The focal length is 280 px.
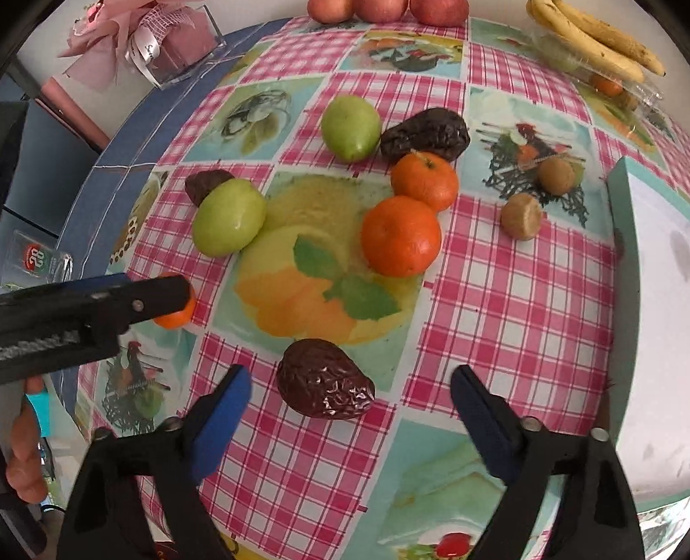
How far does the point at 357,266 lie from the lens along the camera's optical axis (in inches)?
5.86

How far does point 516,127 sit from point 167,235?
290 millimetres

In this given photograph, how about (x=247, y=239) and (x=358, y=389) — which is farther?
(x=247, y=239)

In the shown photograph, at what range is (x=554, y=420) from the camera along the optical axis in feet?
0.329

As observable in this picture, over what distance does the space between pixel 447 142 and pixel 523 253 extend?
7.6 cm

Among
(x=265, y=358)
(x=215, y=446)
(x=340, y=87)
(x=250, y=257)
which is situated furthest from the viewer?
(x=340, y=87)

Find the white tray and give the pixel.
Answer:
(663, 299)

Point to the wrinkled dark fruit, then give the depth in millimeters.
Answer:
(325, 379), 107 millimeters

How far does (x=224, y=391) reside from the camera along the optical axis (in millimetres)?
82

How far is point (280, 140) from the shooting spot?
7.64 inches

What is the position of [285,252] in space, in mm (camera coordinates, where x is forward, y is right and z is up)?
(161, -36, 17)

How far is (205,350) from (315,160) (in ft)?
0.478

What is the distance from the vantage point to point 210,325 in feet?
0.516

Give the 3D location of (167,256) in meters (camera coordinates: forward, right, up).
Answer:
(0.184, -0.140, 0.020)

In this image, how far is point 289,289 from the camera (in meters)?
0.153

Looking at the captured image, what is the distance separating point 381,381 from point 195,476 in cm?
9.6

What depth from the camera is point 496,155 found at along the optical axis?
0.502 ft

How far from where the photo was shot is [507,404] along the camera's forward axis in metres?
0.070

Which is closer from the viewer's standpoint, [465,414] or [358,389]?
[465,414]
